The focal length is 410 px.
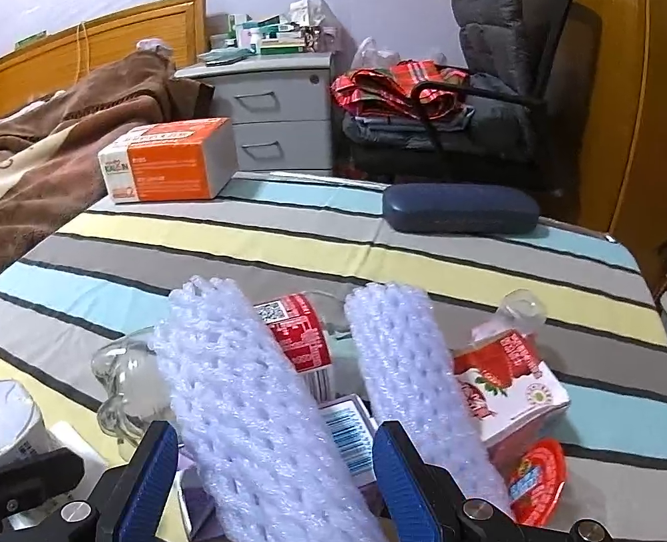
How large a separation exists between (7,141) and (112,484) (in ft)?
3.933

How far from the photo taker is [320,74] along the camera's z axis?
0.927 metres

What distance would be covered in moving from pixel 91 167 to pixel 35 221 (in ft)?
0.617

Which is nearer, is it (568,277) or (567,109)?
(568,277)

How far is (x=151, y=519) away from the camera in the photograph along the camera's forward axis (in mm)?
75

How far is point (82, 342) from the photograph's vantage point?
0.231 m

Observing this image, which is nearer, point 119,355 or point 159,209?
point 119,355

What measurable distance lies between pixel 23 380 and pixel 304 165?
942 millimetres

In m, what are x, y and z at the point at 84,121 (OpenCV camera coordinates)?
(-0.541, -0.362, 0.766)

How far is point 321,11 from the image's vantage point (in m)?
1.178

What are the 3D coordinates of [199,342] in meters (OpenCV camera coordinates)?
(-0.040, 0.021, 0.119)

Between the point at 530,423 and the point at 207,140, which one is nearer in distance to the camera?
the point at 530,423

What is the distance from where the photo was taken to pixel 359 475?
4.59 inches

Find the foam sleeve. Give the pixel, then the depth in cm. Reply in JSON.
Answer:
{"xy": [268, 454], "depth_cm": 9.5}

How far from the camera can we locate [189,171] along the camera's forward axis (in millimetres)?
378

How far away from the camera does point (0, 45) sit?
1.211 m

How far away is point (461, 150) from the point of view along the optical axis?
79.9 centimetres

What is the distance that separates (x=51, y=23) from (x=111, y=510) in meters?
1.932
